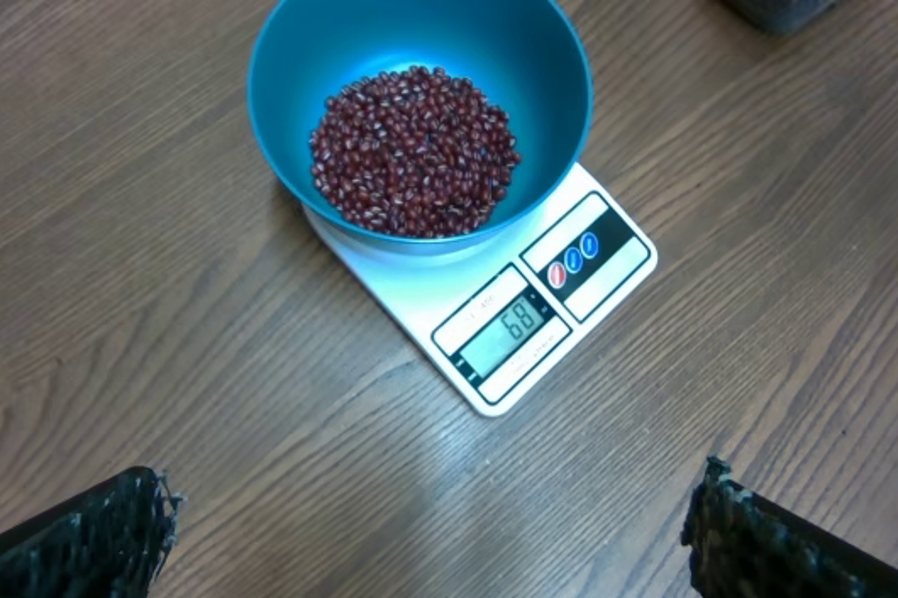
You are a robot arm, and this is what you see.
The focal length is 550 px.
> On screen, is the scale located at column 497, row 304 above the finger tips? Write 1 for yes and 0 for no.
1
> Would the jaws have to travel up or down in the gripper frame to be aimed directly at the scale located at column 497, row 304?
down
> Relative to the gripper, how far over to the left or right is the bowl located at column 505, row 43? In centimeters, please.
4.1 to the right
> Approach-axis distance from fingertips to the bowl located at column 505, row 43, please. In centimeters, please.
27.9
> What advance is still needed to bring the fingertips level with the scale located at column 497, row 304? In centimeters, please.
22.2
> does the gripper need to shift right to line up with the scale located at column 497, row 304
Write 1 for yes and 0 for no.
1
